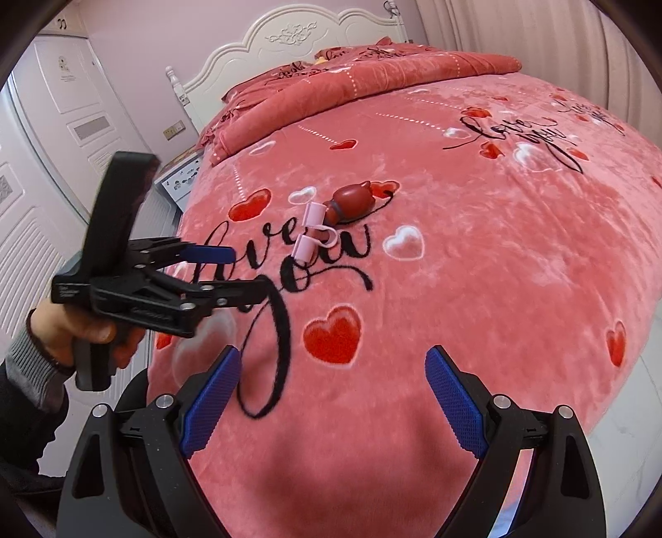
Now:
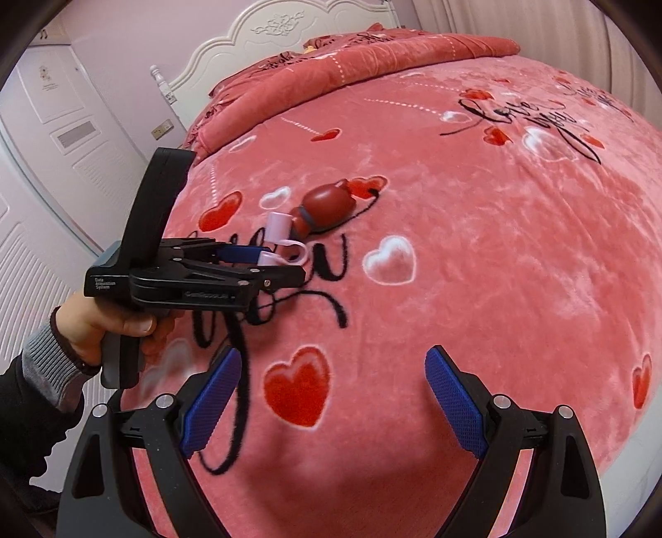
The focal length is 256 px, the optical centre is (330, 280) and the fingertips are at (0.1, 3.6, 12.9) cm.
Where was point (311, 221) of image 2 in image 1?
[340, 212]
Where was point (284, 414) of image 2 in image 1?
[323, 357]
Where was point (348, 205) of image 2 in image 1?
[370, 202]
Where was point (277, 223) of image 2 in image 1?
[315, 211]
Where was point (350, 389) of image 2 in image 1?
[377, 333]
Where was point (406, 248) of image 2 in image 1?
[416, 234]
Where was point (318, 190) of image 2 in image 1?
[346, 188]
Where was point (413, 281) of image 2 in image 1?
[422, 257]
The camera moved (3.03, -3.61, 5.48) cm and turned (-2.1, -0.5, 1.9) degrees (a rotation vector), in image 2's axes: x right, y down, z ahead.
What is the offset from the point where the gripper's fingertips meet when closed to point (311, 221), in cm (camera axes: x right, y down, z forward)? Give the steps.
In image 1: (340, 212)
Lens distortion: small
Without the rotation = (340, 212) rotated by (2.1, 0.5, -1.9) degrees = (340, 201)
Shift in x = 340 − 311 = 29 px
Pixels from centre = 340 − 330 = 10 px
Depth = (focal length × move right − pixels from centre × move ahead) ÷ shift = (256 × 3.03 − 10 × 5.48) ÷ 29 = (775.68 − 54.8) ÷ 29 = 720.88 ÷ 29 = 24.9 cm
Right of the camera ≈ -1.9 cm
Down from the camera ≈ -5.9 cm
Offset = (right, down, depth) − fingertips = (-1.9, -5.9, 24.9) − (0.1, 3.6, 12.9) = (-2.0, -9.5, 12.0) cm
Between the fingers? no
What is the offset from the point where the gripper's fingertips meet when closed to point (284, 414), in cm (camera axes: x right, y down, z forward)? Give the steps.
In image 1: (323, 357)
Lens distortion: too large to triangulate
Depth ≈ 16.1 cm
Right of the camera ≈ -3.2 cm
Down from the camera ≈ 9.4 cm
Offset = (right, down, depth) − fingertips = (-3.2, 9.4, 16.1) − (0.1, 3.6, 12.9) = (-3.3, 5.8, 3.2) cm
Between the fingers? no
